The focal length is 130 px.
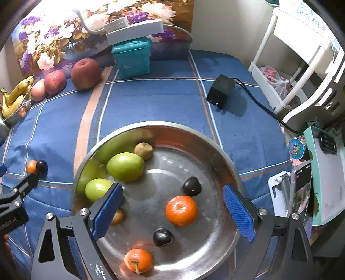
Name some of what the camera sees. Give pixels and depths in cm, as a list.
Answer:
- steel bowl (215, 146): 17.5 cm

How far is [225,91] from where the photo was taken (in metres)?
0.213

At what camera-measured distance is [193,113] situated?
234mm

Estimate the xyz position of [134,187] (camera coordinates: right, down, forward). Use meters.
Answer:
(-0.055, 0.057, 0.181)

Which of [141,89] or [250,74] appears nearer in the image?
[141,89]

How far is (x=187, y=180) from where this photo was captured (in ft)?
0.564

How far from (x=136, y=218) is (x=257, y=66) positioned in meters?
0.576

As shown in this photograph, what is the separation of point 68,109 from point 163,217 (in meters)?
0.298

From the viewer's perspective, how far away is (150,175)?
189 millimetres

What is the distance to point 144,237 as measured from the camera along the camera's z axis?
0.153m

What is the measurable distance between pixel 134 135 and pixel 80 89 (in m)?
0.213

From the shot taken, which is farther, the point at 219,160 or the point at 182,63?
the point at 182,63

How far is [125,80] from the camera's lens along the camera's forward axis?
26.2 cm

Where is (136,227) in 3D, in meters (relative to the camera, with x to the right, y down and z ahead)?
(-0.051, 0.113, 0.158)

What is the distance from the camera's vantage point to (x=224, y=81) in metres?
0.225

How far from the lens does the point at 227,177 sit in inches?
6.68

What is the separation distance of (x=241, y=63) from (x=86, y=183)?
0.533 meters

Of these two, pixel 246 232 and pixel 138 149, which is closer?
pixel 246 232
